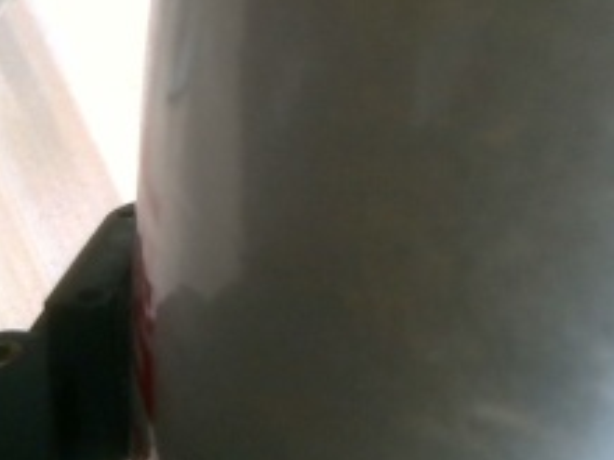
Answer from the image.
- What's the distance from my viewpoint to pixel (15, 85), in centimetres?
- 23.1cm
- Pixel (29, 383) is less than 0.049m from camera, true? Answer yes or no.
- no
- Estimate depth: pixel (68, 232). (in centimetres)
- 22.5cm
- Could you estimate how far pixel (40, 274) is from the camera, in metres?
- 0.207m
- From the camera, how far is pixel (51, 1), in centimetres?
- 26.7cm
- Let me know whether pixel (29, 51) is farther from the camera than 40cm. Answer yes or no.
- no
